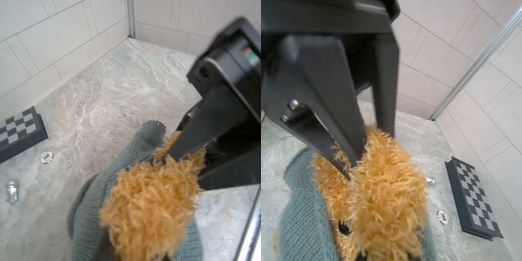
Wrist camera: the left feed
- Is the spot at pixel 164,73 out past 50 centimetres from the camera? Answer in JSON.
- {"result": true}
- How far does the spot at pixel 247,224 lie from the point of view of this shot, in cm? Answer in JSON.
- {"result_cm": 29.2}
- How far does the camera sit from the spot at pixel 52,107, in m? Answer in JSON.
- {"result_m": 0.549}
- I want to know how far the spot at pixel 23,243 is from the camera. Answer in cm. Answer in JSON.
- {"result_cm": 30.5}
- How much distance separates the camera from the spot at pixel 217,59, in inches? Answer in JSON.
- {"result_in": 3.2}
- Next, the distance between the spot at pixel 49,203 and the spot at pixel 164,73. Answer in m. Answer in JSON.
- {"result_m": 0.573}
